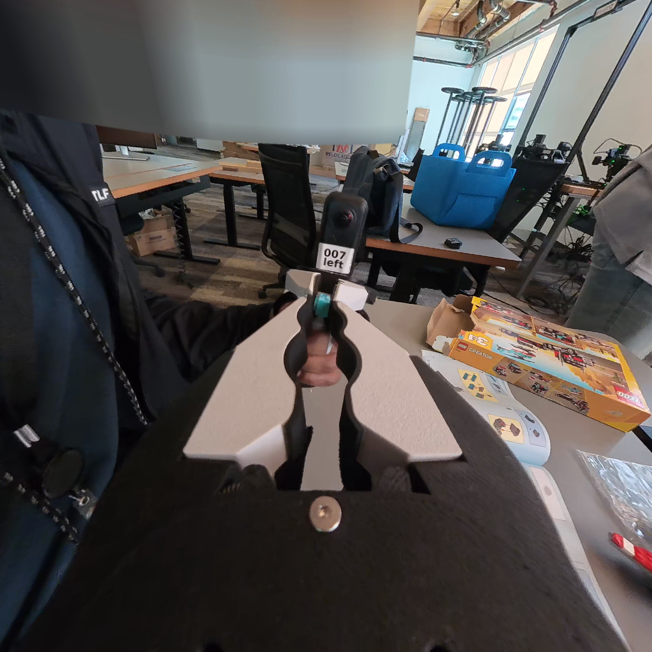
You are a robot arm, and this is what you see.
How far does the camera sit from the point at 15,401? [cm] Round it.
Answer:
That's 17 centimeters.
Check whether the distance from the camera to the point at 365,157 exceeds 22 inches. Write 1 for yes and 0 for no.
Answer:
1
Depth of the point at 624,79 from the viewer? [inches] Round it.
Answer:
About 112 inches.
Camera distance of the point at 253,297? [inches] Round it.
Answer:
80 inches from the camera.
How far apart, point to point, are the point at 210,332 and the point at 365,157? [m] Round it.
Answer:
Best guess: 1.05 meters.
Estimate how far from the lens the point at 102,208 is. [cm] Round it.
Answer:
About 26 centimeters from the camera.
